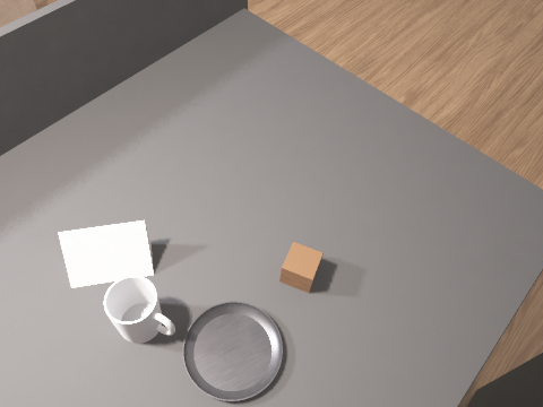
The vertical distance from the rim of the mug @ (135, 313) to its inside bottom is 0.090 m.
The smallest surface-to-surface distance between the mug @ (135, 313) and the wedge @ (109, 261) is 0.045 m.
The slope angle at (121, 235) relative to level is 52 degrees.
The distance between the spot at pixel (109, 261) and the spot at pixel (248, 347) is 0.264 m.
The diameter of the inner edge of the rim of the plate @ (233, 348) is 0.148 m.
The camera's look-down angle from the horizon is 56 degrees.
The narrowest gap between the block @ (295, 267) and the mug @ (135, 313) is 0.188 m.
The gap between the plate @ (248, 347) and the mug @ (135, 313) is 0.022 m.
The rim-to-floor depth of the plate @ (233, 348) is 0.011 m.
